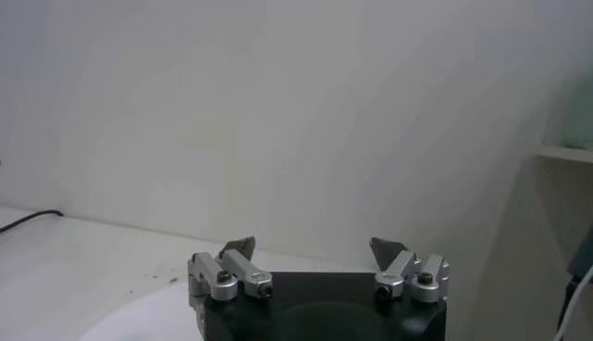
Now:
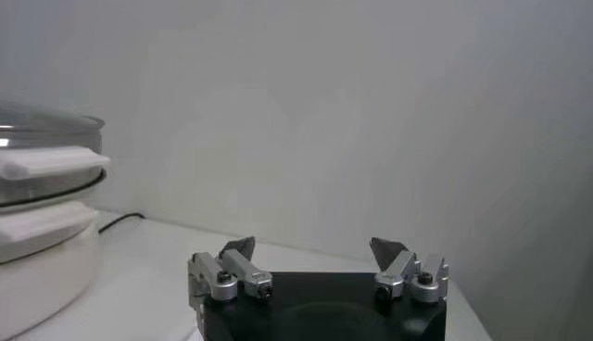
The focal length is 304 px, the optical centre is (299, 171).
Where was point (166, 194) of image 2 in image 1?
[88, 189]
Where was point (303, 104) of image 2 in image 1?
[233, 97]
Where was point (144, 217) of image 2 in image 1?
[62, 214]
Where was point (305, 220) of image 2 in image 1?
[236, 214]
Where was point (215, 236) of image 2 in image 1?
[142, 233]
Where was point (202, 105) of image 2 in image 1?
[127, 95]
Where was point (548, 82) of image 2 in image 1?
[457, 85]
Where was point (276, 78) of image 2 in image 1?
[205, 70]
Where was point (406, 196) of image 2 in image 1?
[334, 190]
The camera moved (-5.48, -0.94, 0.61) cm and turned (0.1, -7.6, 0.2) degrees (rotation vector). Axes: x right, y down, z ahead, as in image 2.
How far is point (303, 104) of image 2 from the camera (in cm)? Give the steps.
Same point in image 1: (233, 97)
Lens distortion: small
Without the rotation = (233, 97) rotated by (-0.1, 7.6, -0.2) degrees = (274, 99)
Disparity in x = 274 - 303 = -29 px
Pixels from centre = 274 - 299 = -25 px
Depth = (focal length * move right - pixels from centre * move ahead) / disparity = (304 * (-5.48) - (-25) * 0.61) / (-29) = (-1665.92 - (-15.25)) / (-29) = -1650.67 / (-29) = 56.9 cm
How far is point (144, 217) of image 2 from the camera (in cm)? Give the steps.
Same point in image 1: (62, 214)
Lens distortion: small
Without the rotation = (62, 214) rotated by (-0.1, 7.6, -0.2) degrees = (121, 212)
Disparity in x = 121 - 144 = -23 px
Pixels from centre = 121 - 299 = -178 px
Depth = (focal length * move right - pixels from centre * move ahead) / disparity = (304 * (-5.48) - (-178) * 0.61) / (-23) = (-1665.92 - (-108.58)) / (-23) = -1557.34 / (-23) = 67.7 cm
